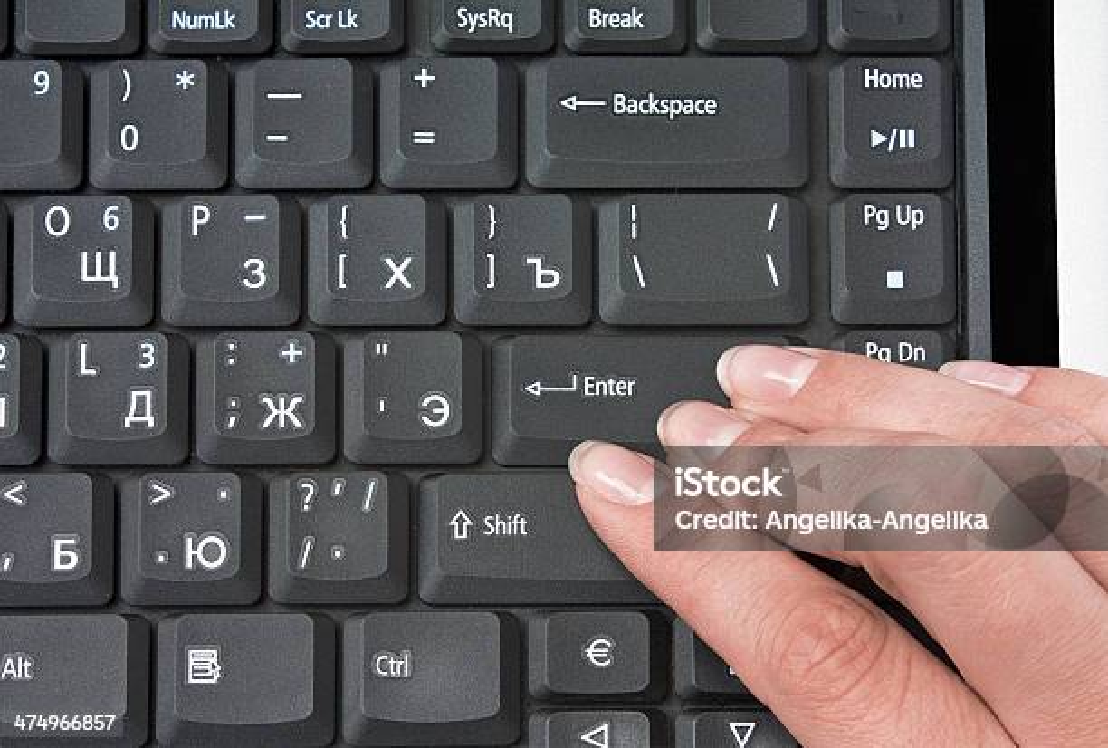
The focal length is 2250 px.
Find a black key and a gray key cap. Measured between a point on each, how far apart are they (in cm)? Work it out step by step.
Black key: at (594, 390), depth ≈ 28.9 cm
Gray key cap: at (672, 120), depth ≈ 29.0 cm
Difference across the image ≈ 3.6 cm
Depth difference = 29.0 − 28.9 = 0.1 cm
Total distance = √(difference across the image² + depth difference²) = √(3.6² + 0.1²) = 3.6 cm
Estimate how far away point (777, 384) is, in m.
0.285
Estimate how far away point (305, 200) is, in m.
0.291
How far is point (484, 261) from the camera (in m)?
0.288
